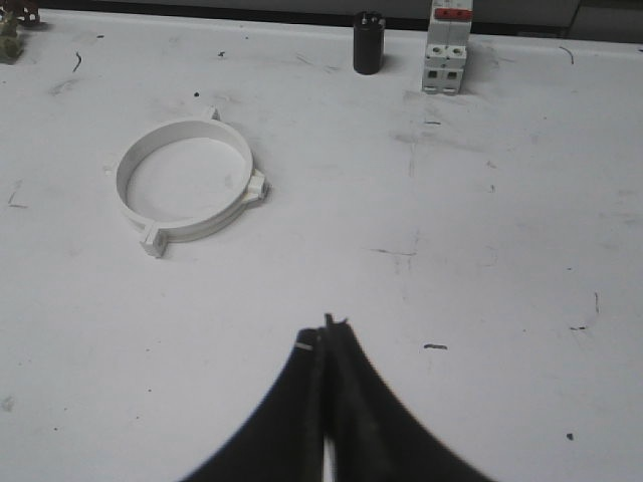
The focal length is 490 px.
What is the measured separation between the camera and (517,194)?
0.406 meters

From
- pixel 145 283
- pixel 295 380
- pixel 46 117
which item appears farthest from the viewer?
pixel 46 117

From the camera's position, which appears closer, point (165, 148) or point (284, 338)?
point (284, 338)

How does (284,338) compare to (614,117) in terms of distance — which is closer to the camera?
(284,338)

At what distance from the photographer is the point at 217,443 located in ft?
1.026

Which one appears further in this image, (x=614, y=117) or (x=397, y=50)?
(x=397, y=50)

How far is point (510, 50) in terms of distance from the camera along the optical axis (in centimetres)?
50.6

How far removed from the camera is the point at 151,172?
443 mm

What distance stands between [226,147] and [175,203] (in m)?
0.074

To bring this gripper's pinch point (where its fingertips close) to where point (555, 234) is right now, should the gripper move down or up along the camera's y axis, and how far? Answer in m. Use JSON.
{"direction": "up", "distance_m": 0.028}

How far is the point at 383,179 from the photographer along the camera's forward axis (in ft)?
1.389

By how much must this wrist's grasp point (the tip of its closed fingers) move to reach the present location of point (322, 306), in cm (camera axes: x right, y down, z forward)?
(0.0, 2.5, 24.4)

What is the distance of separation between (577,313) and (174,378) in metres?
0.281

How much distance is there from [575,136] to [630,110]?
64mm

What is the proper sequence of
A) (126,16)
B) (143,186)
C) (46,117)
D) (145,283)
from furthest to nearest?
1. (126,16)
2. (46,117)
3. (143,186)
4. (145,283)

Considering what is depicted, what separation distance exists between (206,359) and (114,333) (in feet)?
0.239

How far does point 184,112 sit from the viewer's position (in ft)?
1.588

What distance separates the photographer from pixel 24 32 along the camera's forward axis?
56.9cm

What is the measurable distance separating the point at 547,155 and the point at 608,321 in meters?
0.153

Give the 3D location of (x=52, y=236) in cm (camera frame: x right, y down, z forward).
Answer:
(-21.8, 0.6, 41.0)

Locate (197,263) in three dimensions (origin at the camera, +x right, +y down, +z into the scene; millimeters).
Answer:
(-95, 27, 388)

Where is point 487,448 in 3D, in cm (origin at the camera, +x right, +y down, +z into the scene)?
(10.3, 13.3, 30.2)

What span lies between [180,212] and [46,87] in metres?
0.232

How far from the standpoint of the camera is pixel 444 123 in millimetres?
456

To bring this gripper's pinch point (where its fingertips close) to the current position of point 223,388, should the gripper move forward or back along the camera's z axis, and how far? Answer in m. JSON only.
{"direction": "forward", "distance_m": 0.216}

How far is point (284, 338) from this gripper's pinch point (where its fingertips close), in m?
0.238

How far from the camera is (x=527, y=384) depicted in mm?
322
